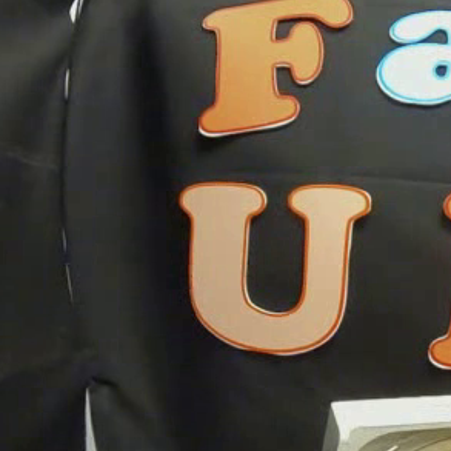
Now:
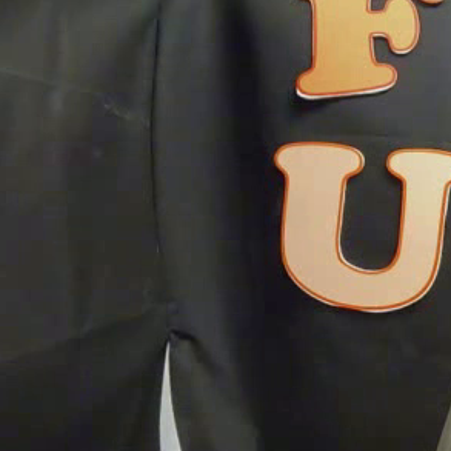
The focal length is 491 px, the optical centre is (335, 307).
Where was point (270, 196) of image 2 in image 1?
[177, 239]
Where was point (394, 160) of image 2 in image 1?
[296, 198]
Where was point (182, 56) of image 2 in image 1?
[92, 95]
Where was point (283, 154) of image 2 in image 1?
[188, 196]
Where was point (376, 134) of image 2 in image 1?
[280, 171]
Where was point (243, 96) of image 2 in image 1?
[152, 134]
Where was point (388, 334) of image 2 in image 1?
[301, 376]
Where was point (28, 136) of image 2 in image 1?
out of view
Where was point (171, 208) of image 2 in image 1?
[83, 252]
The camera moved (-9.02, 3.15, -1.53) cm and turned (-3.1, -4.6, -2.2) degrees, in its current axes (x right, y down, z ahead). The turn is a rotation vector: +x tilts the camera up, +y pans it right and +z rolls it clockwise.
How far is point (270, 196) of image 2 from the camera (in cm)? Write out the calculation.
Match in image 1: (177, 239)
Lens distortion: too large to triangulate
Depth: about 86.7 cm
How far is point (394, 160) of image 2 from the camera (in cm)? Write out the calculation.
Match in image 1: (296, 198)
Lens distortion: too large to triangulate
Depth: about 77.0 cm
